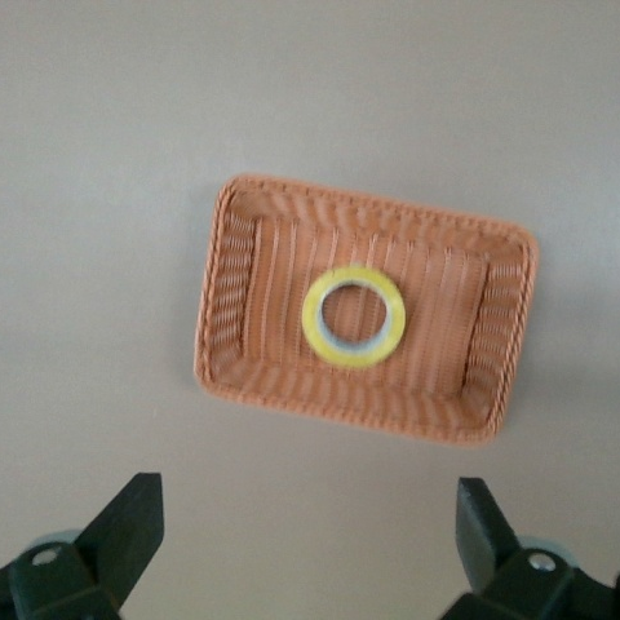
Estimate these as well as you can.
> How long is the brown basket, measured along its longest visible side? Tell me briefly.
343 mm, roughly.
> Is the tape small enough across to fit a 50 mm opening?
no
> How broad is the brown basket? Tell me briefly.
About 244 mm, judging by the image.
